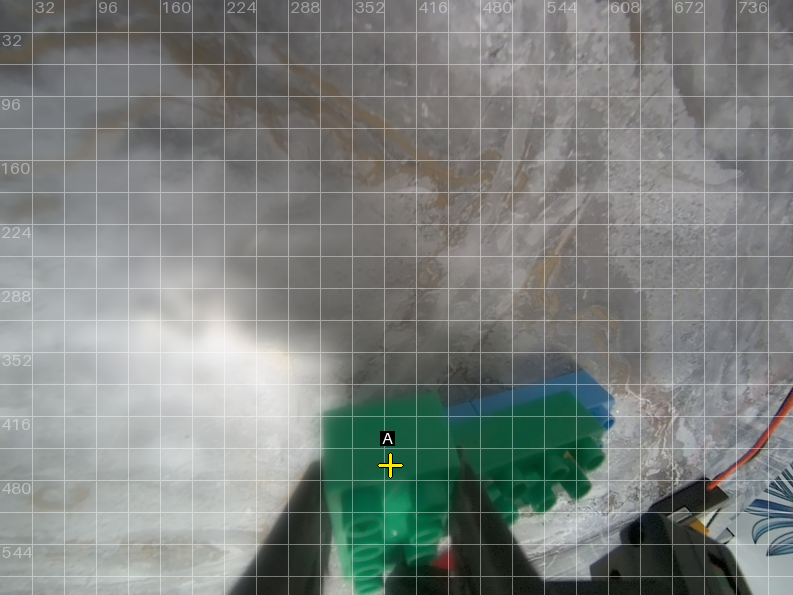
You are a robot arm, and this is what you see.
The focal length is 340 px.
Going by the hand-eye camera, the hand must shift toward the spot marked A up.
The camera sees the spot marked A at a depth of 3 in.
